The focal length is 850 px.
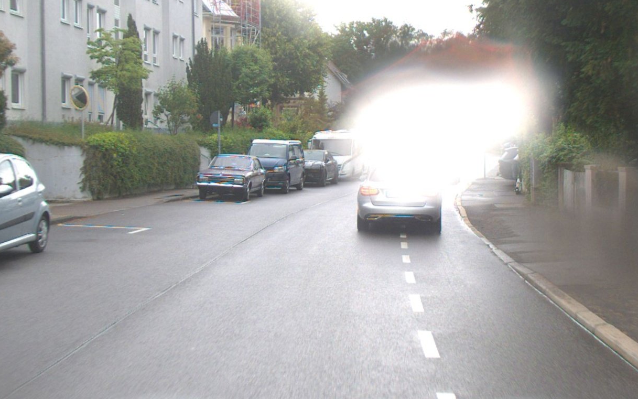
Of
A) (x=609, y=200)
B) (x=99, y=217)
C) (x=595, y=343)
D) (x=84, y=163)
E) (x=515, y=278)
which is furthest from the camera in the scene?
(x=84, y=163)

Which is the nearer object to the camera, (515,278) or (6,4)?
(515,278)

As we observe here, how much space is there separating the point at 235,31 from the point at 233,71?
46.6 ft

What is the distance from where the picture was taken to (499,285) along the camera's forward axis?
1080 cm

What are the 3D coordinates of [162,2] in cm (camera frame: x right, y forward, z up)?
(-755, 4061, 904)

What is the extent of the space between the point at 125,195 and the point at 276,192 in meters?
9.06

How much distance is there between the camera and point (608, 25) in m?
10.2

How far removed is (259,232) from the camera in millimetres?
17426

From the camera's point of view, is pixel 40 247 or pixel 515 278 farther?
pixel 40 247

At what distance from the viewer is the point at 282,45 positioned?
206ft

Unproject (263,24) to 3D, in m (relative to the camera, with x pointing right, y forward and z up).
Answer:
(-4.19, 64.08, 12.67)

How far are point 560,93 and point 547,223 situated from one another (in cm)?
786

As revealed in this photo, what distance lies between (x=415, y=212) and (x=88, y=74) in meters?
18.8

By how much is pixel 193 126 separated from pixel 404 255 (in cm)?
2856

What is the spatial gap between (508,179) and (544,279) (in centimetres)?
3069

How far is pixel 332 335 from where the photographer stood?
295 inches

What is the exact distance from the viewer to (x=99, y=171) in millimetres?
24856

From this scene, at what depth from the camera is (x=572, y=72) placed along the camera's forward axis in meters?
10.9

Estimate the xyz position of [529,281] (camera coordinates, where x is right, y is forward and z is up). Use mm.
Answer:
(2734, 11012, -1017)

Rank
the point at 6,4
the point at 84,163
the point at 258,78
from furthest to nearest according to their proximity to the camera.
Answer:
the point at 258,78 > the point at 6,4 > the point at 84,163

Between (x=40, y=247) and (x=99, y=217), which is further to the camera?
(x=99, y=217)

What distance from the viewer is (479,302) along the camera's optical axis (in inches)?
367

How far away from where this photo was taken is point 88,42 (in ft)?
103
